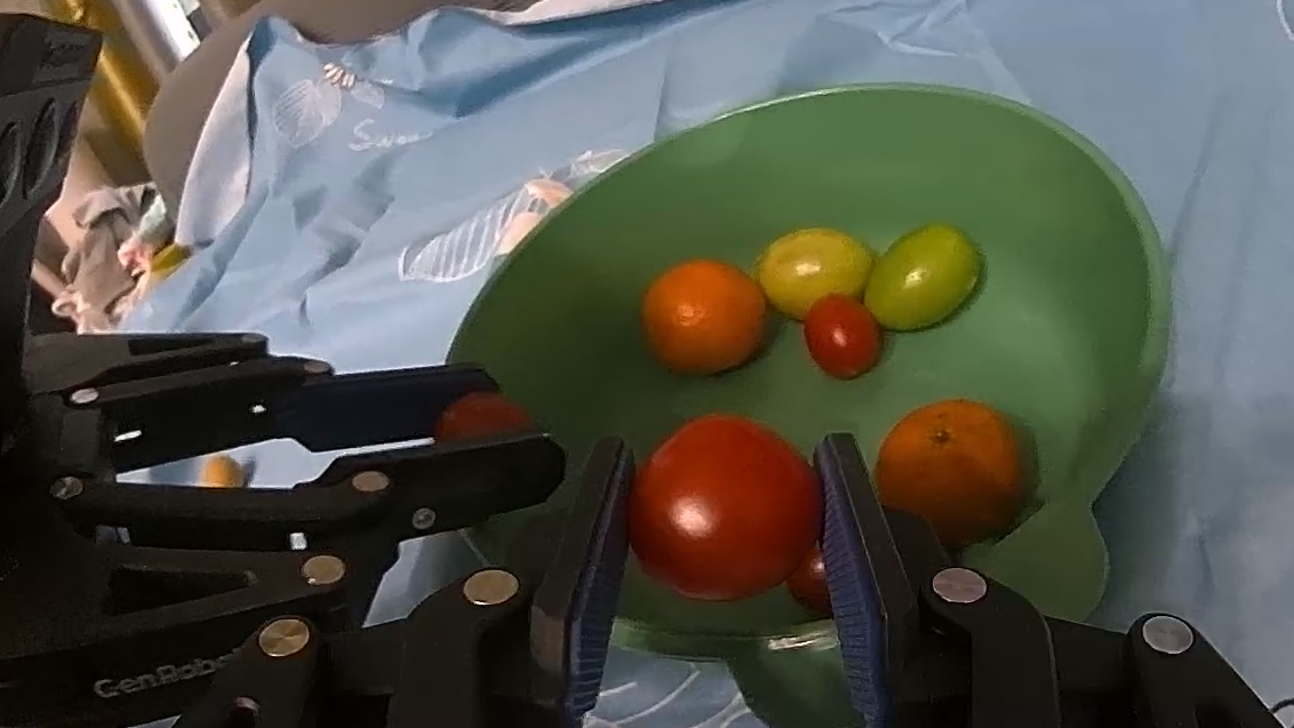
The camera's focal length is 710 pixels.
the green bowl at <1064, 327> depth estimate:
0.212 meters
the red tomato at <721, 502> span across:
0.029 meters
